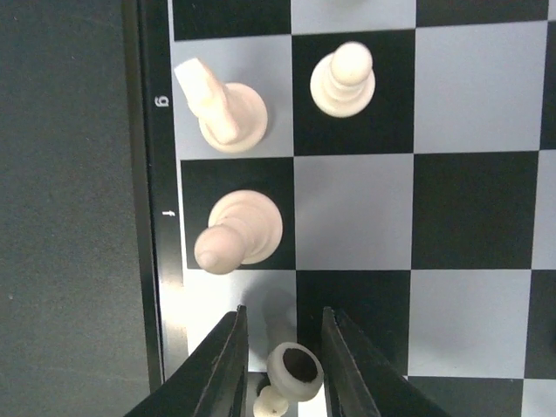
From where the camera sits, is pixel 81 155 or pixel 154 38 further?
pixel 81 155

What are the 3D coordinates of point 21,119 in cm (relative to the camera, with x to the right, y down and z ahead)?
(-8.7, -3.0, 11.4)

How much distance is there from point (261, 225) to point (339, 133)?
3.2cm

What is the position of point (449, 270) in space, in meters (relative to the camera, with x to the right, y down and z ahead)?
(0.046, 0.017, 0.093)

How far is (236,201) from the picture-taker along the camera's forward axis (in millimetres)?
88

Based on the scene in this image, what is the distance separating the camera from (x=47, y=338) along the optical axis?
0.404ft

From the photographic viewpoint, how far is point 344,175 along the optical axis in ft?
0.301

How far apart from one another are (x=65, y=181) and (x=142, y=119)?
1.71 inches

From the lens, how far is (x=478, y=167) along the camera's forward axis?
0.291ft

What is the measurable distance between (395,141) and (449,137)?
0.045ft

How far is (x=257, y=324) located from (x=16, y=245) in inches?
3.63

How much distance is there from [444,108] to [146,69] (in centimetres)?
8.0

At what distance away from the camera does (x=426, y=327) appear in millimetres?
95

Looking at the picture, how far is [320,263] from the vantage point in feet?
0.312

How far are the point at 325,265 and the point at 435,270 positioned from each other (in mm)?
30

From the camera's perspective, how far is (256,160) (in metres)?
0.093

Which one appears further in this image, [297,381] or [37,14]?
[37,14]

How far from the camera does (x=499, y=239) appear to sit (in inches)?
3.56

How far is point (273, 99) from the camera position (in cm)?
9.1

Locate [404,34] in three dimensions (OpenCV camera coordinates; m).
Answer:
(0.032, -0.044, 0.086)

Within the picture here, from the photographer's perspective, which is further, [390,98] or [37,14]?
[37,14]
